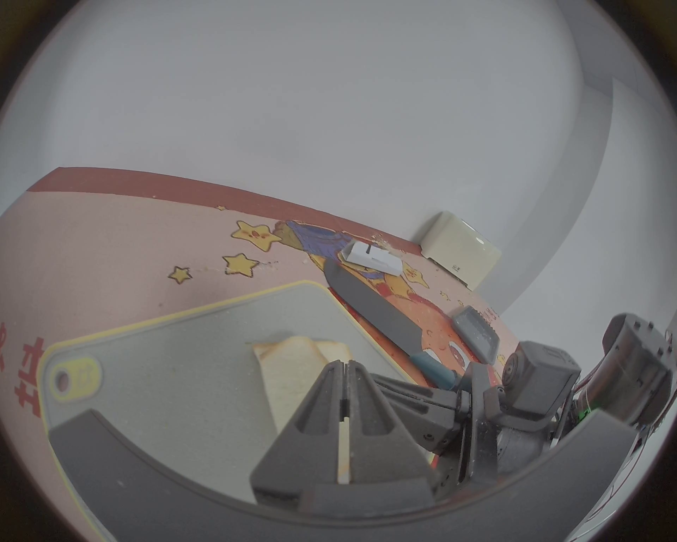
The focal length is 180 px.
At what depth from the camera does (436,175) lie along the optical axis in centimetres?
51.7

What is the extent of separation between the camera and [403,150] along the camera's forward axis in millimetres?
433

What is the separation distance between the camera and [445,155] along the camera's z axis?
0.479 metres

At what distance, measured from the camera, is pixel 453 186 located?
56.7cm

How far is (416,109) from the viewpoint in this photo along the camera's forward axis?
36.5 cm

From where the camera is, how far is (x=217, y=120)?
0.816 ft

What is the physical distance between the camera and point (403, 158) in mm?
449
